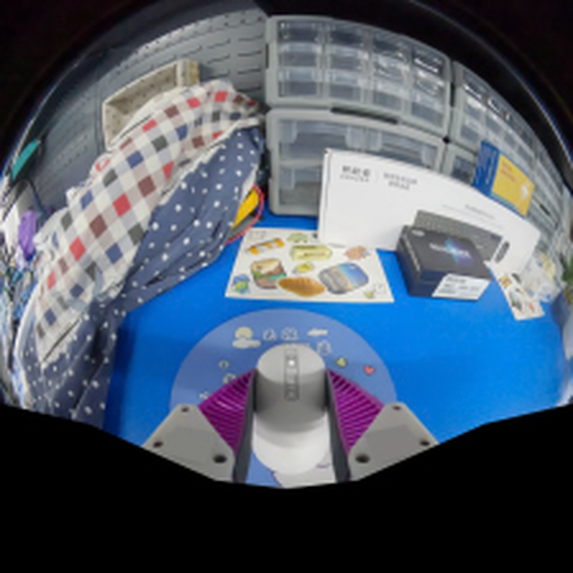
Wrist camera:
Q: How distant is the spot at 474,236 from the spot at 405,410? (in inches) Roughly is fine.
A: Around 14 inches.
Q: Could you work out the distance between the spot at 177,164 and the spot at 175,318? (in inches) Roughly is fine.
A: Around 8 inches.
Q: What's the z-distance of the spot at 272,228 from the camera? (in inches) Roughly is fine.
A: Around 14 inches.
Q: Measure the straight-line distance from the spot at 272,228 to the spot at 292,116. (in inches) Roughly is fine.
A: Around 7 inches.
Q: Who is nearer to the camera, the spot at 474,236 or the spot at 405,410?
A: The spot at 405,410.
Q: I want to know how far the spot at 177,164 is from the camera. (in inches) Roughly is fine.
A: Around 9 inches.
